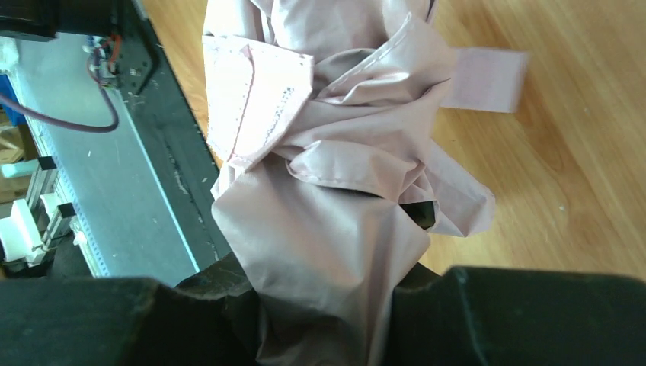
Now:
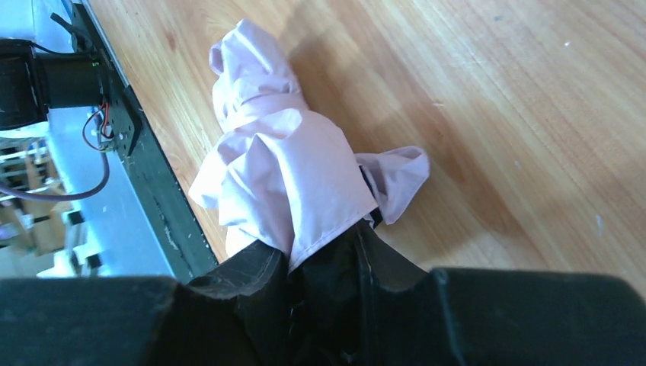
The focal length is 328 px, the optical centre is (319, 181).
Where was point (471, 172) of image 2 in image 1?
[539, 117]
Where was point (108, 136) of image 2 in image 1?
[113, 72]
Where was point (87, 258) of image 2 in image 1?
[59, 207]
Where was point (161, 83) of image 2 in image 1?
[192, 18]
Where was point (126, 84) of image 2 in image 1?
[144, 17]
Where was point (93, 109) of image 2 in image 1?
[91, 42]
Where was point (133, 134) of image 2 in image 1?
[148, 71]
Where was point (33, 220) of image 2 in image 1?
out of view
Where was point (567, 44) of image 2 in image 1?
out of view
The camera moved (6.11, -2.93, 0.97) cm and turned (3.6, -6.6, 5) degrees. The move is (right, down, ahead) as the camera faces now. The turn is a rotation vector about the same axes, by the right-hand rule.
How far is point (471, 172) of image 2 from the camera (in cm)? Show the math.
Match in image 1: (539, 117)
Lens distortion: small
Corrected for the turn = (539, 117) rotated by (-3.6, 6.6, -5) degrees = (589, 111)
Parallax in x = 589 − 471 = 118 px
Pixels from centre = 589 − 319 = 270 px
Depth = (focal length × move right − pixels from centre × move ahead) ÷ parallax = (328 × 6.11 − 270 × 0.97) ÷ 118 = (2004.08 − 261.9) ÷ 118 = 1742.18 ÷ 118 = 14.8 cm
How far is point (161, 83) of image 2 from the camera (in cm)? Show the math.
Match in image 1: (192, 18)
Lens distortion: small
Corrected for the turn = (192, 18) rotated by (-3.6, 6.6, -5) degrees = (225, 58)
Parallax in x = 225 − 161 = 64 px
Pixels from centre = 225 − 319 = -94 px
Depth = (focal length × move right − pixels from centre × move ahead) ÷ parallax = (328 × 6.11 − (-94) × 0.97) ÷ 64 = (2004.08 − (-91.18)) ÷ 64 = 2095.26 ÷ 64 = 32.7 cm
